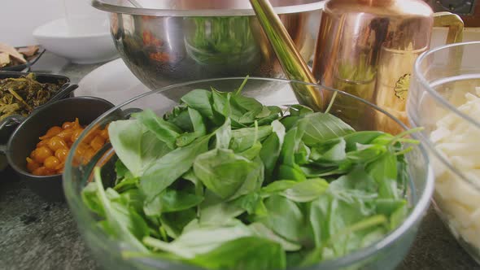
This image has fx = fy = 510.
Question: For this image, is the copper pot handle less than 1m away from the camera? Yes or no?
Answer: Yes.

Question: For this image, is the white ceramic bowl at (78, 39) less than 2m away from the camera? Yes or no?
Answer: Yes.

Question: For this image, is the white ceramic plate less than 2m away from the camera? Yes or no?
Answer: Yes.

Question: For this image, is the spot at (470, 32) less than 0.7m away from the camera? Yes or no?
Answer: No.

